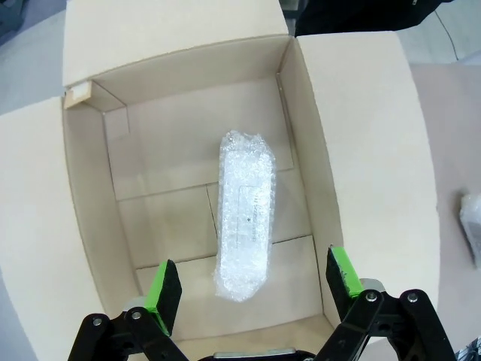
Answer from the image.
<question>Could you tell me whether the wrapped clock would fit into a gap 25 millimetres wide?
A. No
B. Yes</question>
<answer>A.</answer>
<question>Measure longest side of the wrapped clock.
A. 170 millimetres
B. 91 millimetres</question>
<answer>A.</answer>
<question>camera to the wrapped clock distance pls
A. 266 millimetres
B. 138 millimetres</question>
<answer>A.</answer>
